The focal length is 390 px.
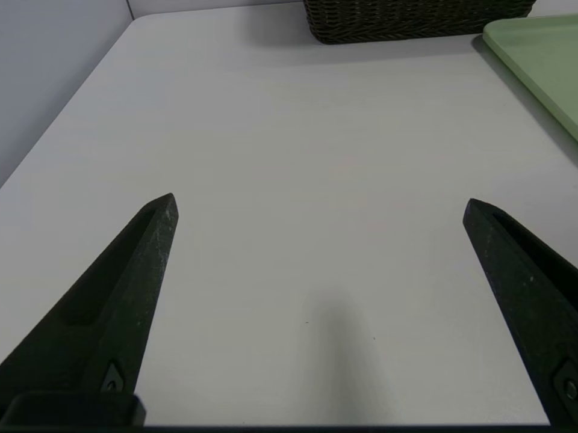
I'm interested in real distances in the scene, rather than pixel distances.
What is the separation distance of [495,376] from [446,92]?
25.4 cm

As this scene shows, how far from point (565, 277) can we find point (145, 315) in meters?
0.097

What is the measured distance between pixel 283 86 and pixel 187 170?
0.462ft

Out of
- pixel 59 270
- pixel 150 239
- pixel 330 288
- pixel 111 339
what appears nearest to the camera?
pixel 111 339

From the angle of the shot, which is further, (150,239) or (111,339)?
(150,239)

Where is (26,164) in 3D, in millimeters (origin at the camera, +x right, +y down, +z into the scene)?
(-213, -42, 313)

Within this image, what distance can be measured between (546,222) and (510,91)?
0.160 meters

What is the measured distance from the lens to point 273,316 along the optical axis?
0.199m

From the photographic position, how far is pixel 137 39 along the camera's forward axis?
0.491 metres

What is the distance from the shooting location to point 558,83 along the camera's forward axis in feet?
1.100

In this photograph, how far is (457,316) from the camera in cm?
19.0

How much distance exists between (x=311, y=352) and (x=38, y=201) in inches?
8.93

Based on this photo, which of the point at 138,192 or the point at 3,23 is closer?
the point at 138,192

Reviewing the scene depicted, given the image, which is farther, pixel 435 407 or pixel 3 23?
pixel 3 23

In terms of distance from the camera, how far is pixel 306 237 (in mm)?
234

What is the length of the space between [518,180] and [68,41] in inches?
17.32

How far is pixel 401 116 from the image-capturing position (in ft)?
1.047

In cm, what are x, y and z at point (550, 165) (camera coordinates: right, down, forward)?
(17.9, -3.5, 26.3)

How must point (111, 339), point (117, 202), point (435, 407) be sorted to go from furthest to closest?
point (117, 202) → point (435, 407) → point (111, 339)

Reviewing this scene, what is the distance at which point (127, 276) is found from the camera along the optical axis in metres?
0.085

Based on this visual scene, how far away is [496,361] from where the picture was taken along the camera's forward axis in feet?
0.568

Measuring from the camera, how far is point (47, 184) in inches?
11.50

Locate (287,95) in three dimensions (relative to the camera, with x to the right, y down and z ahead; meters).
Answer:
(-0.001, -0.111, 0.359)
